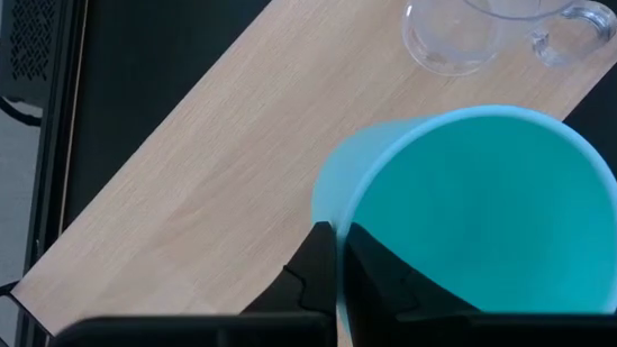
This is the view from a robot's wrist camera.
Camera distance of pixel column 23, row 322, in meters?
~0.371 m
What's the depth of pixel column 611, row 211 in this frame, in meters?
~0.106 m
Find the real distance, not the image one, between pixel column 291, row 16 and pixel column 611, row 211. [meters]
~0.214 m
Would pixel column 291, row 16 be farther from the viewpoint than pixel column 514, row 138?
yes
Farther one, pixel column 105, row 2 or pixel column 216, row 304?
pixel column 105, row 2
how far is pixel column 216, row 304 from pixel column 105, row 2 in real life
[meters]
~0.360 m
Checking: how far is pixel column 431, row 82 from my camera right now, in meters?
~0.243 m
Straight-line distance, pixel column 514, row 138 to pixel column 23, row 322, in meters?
~0.475 m
